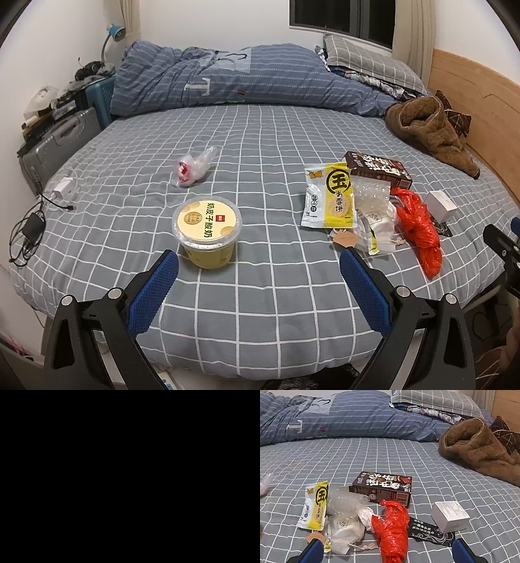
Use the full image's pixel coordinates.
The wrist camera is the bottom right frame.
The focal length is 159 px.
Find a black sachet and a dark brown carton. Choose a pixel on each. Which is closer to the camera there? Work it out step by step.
Black sachet: pixel (427, 533), depth ≈ 33.4 cm
Dark brown carton: pixel (383, 487), depth ≈ 38.5 cm
Comparison: 33.4 < 38.5
Answer: black sachet
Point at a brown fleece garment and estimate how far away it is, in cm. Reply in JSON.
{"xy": [478, 452], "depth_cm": 59.3}
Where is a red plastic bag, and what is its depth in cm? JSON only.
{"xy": [392, 535], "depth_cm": 26.0}
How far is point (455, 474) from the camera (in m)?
0.578
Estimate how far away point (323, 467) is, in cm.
57.4
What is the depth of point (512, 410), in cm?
80.8
